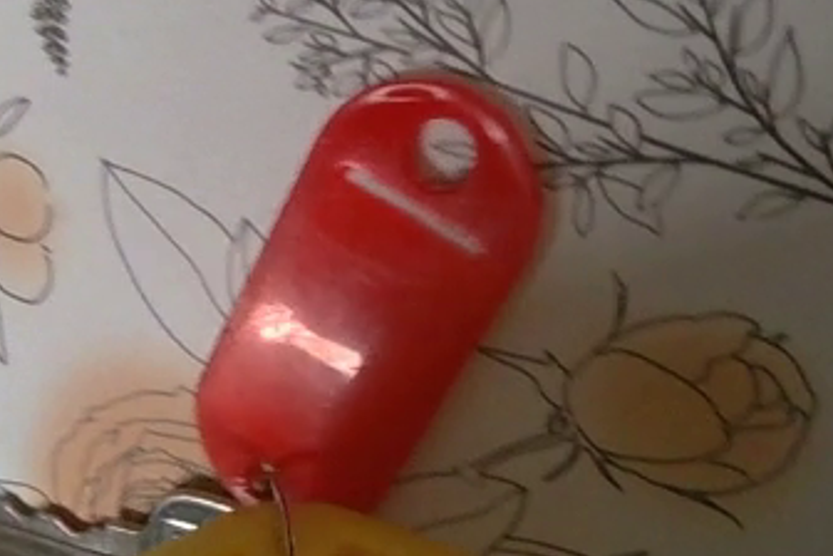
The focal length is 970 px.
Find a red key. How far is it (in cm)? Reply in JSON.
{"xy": [405, 234], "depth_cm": 8.7}
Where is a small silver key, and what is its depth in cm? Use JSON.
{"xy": [26, 532], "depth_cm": 11.9}
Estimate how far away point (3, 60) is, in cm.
10.7
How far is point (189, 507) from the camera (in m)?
0.107
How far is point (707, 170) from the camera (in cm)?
7.6
